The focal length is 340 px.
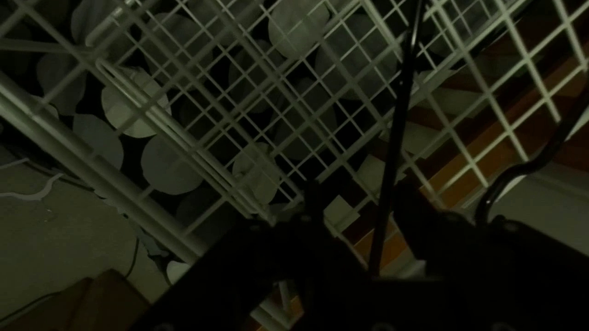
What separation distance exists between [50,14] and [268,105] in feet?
0.92

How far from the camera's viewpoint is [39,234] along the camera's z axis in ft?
3.96

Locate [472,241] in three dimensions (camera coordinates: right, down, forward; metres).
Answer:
(0.056, 0.024, 0.108)

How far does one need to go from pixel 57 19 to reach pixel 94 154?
372mm

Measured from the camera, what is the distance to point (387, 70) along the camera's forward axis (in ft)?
1.65

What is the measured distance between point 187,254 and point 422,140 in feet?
1.56

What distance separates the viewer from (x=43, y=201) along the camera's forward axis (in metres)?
1.18

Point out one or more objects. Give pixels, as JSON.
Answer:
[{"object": "hanger", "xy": [396, 124]}]

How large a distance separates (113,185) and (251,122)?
34.7 cm

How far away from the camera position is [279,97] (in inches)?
19.27

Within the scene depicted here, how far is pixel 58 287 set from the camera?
1278mm

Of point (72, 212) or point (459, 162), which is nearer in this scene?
point (459, 162)

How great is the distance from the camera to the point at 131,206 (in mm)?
147

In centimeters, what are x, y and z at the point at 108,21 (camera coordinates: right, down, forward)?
(-16.4, -12.6, 29.5)

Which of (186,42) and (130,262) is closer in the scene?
(186,42)

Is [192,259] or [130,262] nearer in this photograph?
[192,259]

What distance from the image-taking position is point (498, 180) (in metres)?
0.20

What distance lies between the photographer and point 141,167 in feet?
1.62
